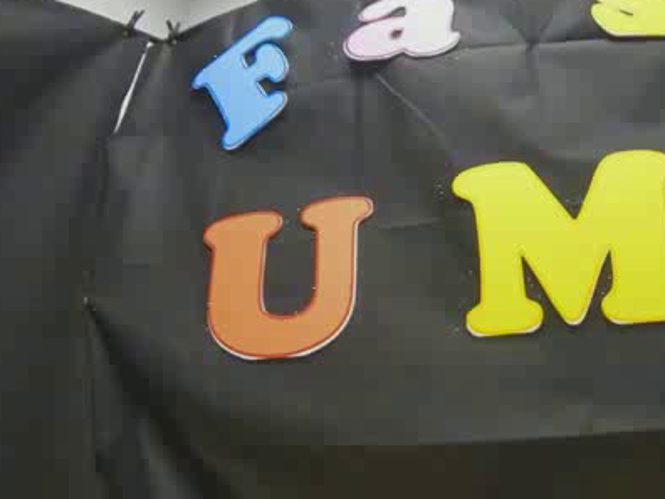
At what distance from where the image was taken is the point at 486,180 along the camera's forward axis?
29.76 inches

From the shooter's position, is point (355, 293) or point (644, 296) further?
point (355, 293)

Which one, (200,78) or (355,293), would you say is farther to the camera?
(200,78)

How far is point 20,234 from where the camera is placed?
870mm

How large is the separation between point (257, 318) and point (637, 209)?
0.586m

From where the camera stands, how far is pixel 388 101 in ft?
2.929

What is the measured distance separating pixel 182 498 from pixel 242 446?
17.4cm

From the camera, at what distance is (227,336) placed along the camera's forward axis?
0.825 metres

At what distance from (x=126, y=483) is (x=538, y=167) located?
0.876 metres

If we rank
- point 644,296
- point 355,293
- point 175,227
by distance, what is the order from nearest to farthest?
point 644,296
point 355,293
point 175,227

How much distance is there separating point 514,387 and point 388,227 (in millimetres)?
322

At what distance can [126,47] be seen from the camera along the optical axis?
1214 mm

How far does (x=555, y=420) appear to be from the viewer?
1.981 feet

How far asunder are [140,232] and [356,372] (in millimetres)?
532

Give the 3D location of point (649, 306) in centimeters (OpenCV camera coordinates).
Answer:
(41.3, 6.7, 61.6)

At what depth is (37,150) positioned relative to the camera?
37.39 inches

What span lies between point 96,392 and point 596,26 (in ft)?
3.666

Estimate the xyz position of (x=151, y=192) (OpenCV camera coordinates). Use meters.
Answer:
(-0.353, -0.142, 1.016)

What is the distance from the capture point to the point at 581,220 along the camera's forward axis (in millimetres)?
687

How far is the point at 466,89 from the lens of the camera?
83.3cm

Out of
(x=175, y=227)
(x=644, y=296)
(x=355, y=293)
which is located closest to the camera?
(x=644, y=296)

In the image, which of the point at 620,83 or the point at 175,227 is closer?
the point at 620,83

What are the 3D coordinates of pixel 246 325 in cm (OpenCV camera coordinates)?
(-13.5, 12.7, 82.1)
